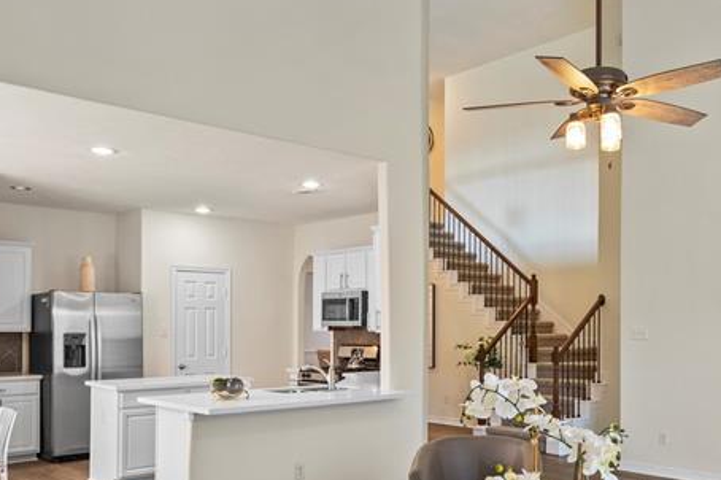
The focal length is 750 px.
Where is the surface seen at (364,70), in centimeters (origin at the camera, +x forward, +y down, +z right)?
(602, -128, 7)

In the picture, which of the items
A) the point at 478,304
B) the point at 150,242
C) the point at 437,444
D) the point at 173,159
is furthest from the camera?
the point at 478,304

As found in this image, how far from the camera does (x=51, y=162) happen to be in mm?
6373

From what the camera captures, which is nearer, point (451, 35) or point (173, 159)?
point (173, 159)

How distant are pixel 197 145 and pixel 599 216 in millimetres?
5818

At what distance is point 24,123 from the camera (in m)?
5.14

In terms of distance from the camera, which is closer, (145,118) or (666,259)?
(145,118)

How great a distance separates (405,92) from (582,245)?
4.55m

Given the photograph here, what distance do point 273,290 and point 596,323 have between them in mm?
4052

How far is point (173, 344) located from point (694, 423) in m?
5.65

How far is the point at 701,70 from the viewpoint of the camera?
3.53 meters

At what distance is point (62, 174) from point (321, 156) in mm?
2406

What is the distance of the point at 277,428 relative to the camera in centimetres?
553

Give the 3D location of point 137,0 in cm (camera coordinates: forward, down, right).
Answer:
(484, -139, -128)

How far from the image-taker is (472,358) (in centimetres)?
985

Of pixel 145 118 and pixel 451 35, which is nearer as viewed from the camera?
pixel 145 118

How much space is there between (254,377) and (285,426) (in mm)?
3845

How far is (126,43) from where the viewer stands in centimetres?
476

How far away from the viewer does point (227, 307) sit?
30.1 feet

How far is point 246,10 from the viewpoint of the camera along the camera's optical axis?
5.36m

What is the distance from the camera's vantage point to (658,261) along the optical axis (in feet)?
22.5

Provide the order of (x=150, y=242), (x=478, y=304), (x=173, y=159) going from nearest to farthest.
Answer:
(x=173, y=159) → (x=150, y=242) → (x=478, y=304)

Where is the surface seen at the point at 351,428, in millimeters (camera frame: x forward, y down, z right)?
(5894, 1507, -51)
